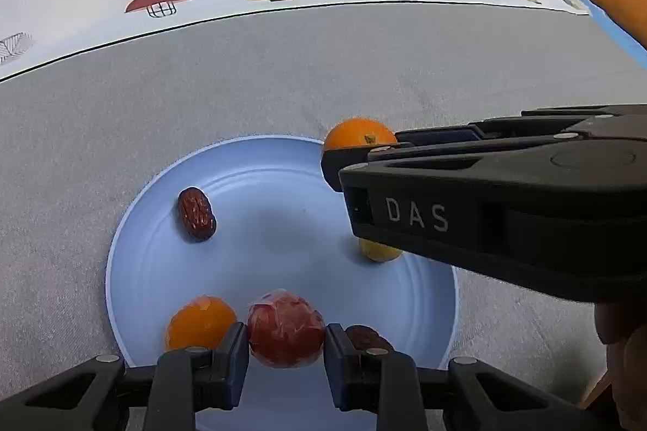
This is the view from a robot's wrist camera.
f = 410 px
1. farther from camera: the orange fruit at pixel [200, 324] or the dark red date at pixel [197, 215]? Tell me briefly.
The dark red date is further.
2. Estimate the distance between the camera and the light blue plate at pixel [148, 219]. [centimetres] Tell me briefly.
It's roughly 23.9 cm from the lens.
3. need width of the dark red date at pixel [197, 215]
[centimetres] Tell me briefly.
About 2.1 cm, judging by the image.
4. The dark red date at pixel [197, 215]: how long? [centimetres] Tell me briefly.
About 3.5 cm.
5. What's the depth of the red wrapped fruit at pixel [285, 327] in this frame? [centimetres] Tell me briefly.
Close to 14.6 cm.
